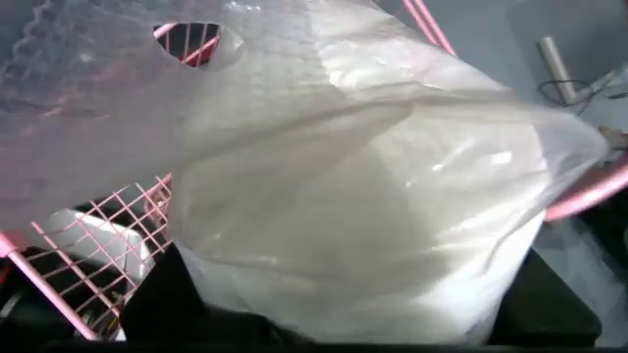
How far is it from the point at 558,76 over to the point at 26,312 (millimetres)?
2038
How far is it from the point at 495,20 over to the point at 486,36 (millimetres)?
92
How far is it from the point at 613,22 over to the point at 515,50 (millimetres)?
669
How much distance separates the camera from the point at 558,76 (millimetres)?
1449
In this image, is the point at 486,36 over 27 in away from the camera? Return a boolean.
true
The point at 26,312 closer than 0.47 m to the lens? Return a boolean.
false
